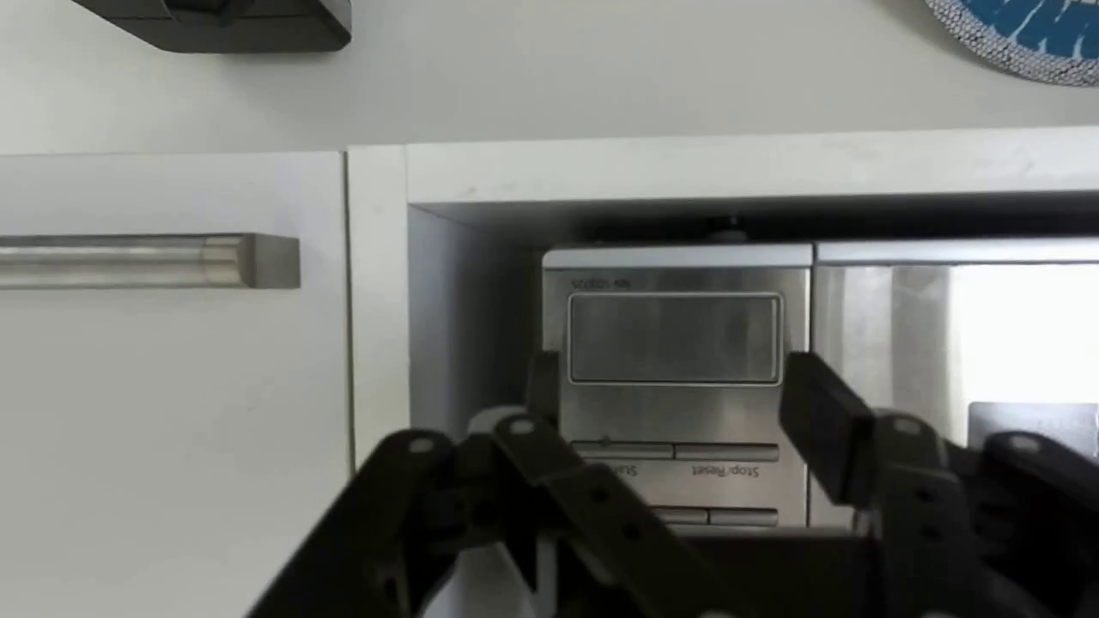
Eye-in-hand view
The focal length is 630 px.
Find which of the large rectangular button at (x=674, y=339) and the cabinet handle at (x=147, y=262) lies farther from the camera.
large rectangular button
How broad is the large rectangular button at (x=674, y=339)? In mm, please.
29
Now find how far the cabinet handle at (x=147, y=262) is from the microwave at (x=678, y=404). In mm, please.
162
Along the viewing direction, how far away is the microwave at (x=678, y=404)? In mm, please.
205
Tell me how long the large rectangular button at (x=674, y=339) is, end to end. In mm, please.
69
